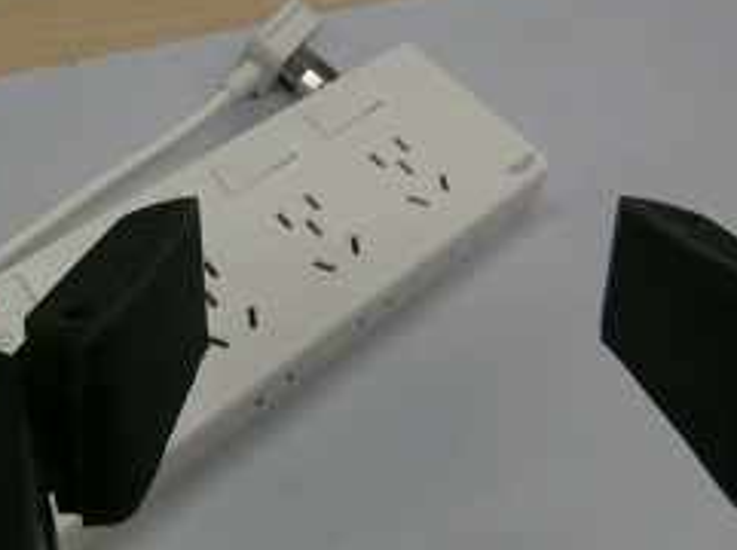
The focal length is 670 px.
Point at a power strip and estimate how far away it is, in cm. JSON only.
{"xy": [353, 194], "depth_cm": 24.3}
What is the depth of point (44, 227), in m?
0.241
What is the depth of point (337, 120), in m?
0.259
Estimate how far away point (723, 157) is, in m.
0.295
